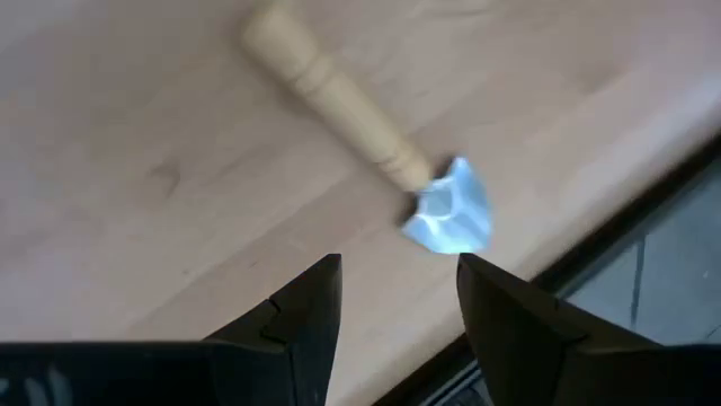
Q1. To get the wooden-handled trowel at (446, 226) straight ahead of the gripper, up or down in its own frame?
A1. down

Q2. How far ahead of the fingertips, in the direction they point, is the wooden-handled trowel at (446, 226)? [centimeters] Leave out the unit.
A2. 9.2

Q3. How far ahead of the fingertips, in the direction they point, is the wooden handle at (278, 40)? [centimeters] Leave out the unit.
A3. 4.6

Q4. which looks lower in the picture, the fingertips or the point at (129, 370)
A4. the point at (129, 370)

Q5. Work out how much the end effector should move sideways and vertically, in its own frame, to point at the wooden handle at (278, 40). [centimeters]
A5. 4.1 left, 6.6 up

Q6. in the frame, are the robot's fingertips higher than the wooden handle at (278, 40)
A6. no

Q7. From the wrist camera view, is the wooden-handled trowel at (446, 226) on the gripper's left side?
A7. no

